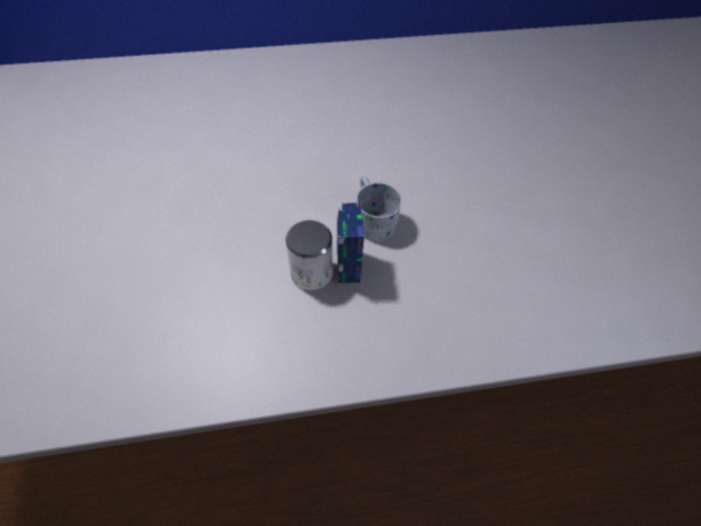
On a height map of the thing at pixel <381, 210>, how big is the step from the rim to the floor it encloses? Approximately 3 in
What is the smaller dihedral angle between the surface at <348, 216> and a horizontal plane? Approximately 0°
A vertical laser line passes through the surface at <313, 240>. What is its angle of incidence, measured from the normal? Approximately 0°
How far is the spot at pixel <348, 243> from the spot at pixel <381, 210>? Approximately 8 in
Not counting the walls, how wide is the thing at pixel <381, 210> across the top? Approximately 3 in
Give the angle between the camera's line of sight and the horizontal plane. Approximately 58°
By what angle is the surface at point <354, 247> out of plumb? Approximately 0°
